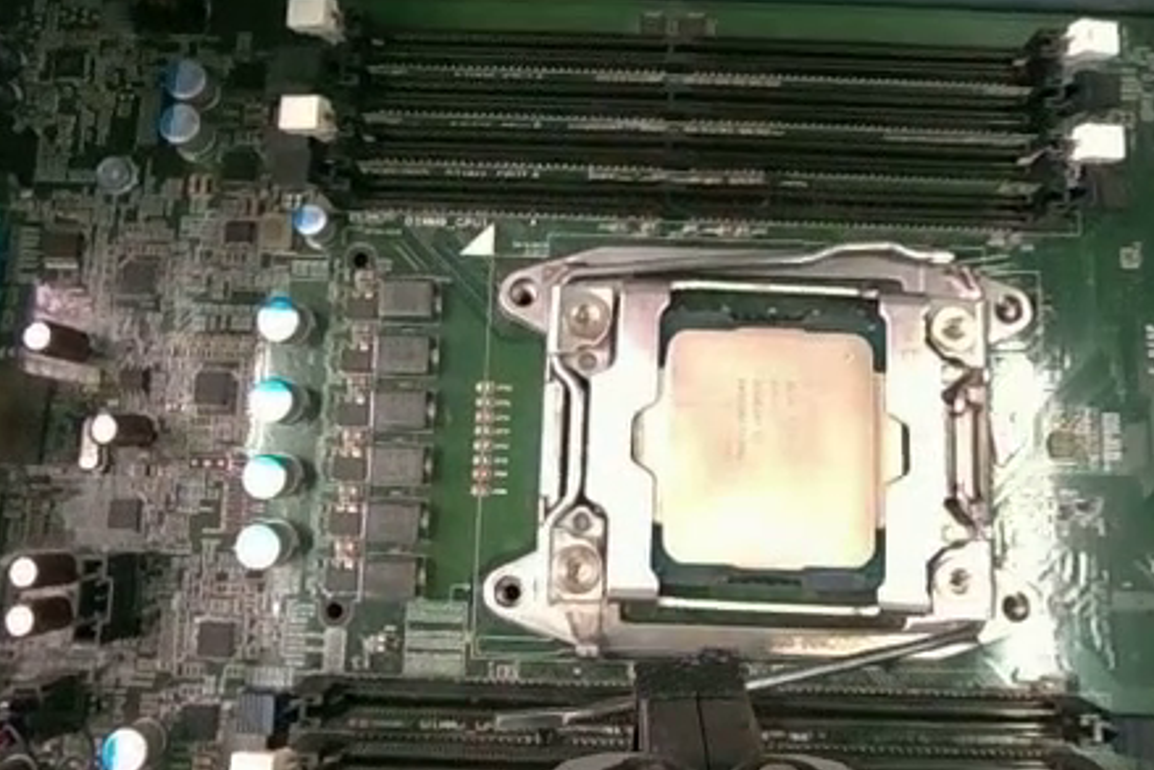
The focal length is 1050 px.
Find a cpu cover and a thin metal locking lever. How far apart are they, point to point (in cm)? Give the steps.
Cpu cover: pixel (590, 442), depth: about 19.2 cm
Thin metal locking lever: pixel (868, 660), depth: about 18.9 cm
Gap in the image plane: about 6.4 cm
Depth gap = 19.2 - 18.9 = 0.3 cm
Distance = sqrt(gap in the image plane^2 + depth gap^2) = sqrt(6.4^2 + 0.3^2) = 6.4 cm
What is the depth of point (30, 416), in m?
0.194
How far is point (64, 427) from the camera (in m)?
0.196
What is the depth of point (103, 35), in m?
0.211
